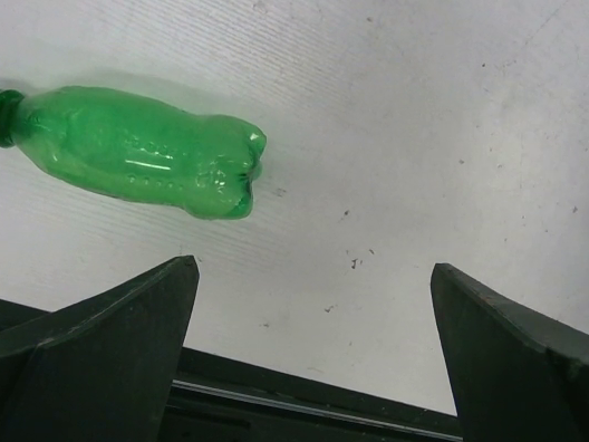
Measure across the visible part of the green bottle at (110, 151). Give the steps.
Actual span: about 5.6 cm
Edge pixels: (101, 193), (125, 92)
Span in the image = sqrt((125 - 101)^2 + (193 - 92)^2) = 104 px
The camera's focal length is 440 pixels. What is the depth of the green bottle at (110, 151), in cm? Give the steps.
Distance from the camera = focal length * actual span / span in the image = 440 * 5.6 / 104 = 23.7 cm
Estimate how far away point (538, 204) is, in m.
0.365
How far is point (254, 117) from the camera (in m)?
0.291
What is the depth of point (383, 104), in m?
0.308
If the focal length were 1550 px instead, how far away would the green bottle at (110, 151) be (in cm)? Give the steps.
Distance from the camera = focal length * actual span / span in the image = 1550 * 5.6 / 104 = 83.5 cm
